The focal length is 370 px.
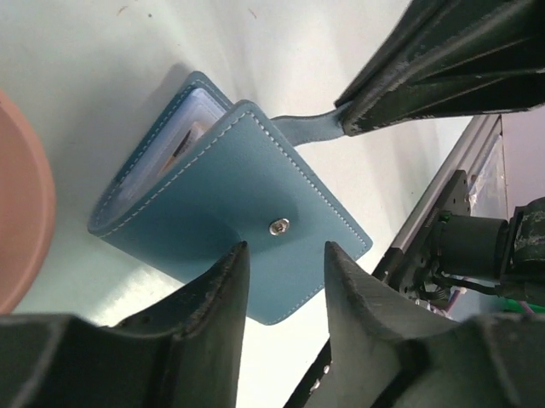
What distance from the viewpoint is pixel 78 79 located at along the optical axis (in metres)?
0.132

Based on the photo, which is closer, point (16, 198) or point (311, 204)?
point (16, 198)

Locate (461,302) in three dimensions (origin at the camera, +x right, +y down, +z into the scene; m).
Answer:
(0.251, 0.130, 0.469)

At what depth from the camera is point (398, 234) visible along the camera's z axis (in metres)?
0.335

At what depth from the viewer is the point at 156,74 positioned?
0.152m

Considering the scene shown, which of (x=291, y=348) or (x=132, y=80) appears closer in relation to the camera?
(x=132, y=80)

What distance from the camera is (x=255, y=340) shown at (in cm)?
20.5

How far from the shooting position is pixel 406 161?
329mm

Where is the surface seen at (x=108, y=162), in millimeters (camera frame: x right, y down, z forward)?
(-62, -16, 141)

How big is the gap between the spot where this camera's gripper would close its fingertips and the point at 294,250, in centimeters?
0.6

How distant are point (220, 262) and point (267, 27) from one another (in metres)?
0.137

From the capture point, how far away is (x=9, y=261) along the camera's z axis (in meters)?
0.100

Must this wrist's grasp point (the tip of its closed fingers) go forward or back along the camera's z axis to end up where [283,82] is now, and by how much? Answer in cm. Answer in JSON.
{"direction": "forward", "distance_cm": 5.6}

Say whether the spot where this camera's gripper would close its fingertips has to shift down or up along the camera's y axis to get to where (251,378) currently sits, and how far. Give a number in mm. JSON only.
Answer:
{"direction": "down", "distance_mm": 80}

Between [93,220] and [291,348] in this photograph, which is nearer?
[93,220]

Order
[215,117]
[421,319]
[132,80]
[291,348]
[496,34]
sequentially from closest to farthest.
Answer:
[421,319]
[496,34]
[132,80]
[215,117]
[291,348]

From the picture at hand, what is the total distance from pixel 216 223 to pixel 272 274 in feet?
0.125

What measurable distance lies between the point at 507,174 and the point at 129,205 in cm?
66.8

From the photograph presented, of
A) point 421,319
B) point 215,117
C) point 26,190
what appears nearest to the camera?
point 421,319

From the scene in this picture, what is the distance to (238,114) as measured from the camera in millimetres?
115

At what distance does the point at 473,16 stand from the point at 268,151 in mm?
75

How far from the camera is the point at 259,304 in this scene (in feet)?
0.544

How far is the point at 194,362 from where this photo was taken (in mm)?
64

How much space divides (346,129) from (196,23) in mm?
82

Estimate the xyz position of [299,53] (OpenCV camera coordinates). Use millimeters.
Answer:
(16, -89, 214)

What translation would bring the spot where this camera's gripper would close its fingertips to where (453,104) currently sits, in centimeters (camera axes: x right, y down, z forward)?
(7.0, -6.0, 0.0)

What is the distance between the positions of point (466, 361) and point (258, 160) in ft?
0.322
